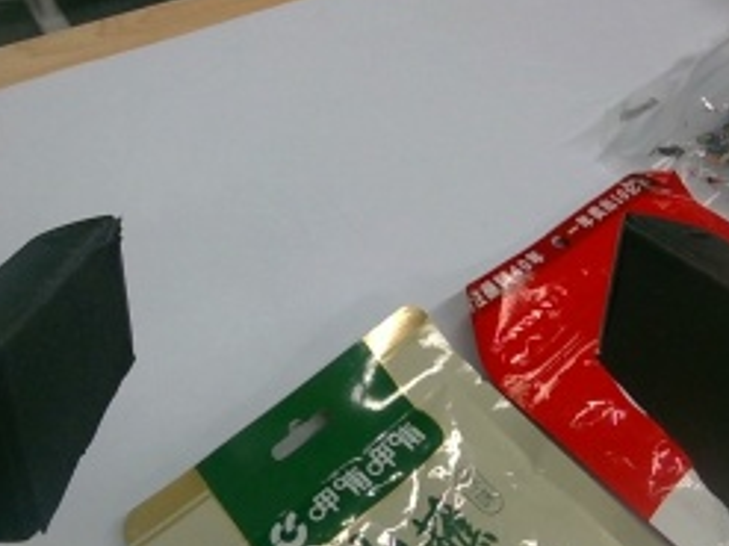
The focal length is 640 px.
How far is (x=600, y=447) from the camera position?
22.6 cm

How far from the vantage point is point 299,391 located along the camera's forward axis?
227 mm

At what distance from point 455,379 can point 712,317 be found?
0.159 metres

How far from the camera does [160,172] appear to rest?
12.00 inches

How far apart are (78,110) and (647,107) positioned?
30.9 centimetres

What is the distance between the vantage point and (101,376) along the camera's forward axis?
86 mm

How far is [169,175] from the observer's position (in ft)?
0.995

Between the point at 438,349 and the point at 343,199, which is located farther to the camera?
the point at 343,199

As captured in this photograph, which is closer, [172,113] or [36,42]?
[172,113]

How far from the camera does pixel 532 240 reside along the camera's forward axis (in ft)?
0.968

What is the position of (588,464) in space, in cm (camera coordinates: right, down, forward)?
(7.6, 6.5, 22.2)

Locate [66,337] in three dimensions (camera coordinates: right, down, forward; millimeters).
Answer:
(-37, 8, 76)

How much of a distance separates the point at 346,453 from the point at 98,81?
25.8cm

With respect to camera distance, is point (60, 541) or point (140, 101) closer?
point (60, 541)

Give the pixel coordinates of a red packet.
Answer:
(588, 355)

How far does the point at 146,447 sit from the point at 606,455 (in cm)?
15.8

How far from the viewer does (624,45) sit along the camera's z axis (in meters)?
0.411

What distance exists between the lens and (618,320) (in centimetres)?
10.2
